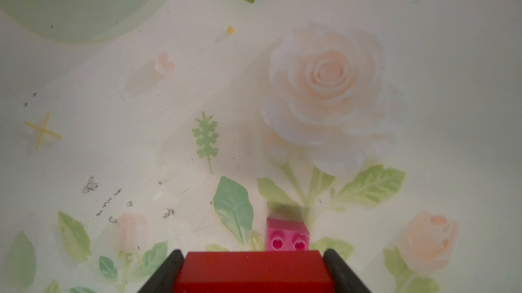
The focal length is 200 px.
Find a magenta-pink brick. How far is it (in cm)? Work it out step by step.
Pixel: (287, 236)
Edge pixels: (266, 234), (309, 235)
Size in the image = sqrt((309 - 266)^2 + (235 - 234)^2) = 43 px
True size: about 3.4 cm
Distance from the camera = focal length * true size / size in the image = 200 * 3.4 / 43 = 15.8 cm
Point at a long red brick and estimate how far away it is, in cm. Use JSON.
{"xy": [252, 281], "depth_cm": 7.5}
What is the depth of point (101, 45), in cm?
17.9
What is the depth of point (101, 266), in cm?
18.1
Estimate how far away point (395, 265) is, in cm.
17.5
